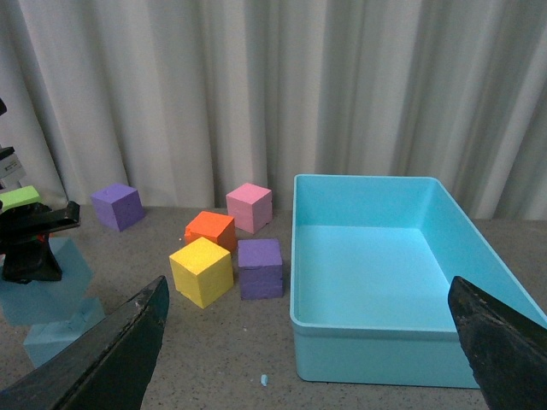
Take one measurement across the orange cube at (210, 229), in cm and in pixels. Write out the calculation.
Real span ≈ 7.5 cm
Opposite edges: (187, 226), (235, 234)
Span in pixels = √((235 − 187)² + (234 − 226)²) = 49 px
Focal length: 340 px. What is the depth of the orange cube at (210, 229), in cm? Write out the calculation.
Depth = focal length × real span / span in pixels = 340 × 7.5 / 49 = 52.0 cm
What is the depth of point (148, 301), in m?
0.084
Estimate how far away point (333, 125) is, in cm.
65.1
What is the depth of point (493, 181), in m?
0.640
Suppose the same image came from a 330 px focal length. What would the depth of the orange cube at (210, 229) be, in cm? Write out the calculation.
Depth = focal length × real span / span in pixels = 330 × 7.5 / 49 = 50.5 cm
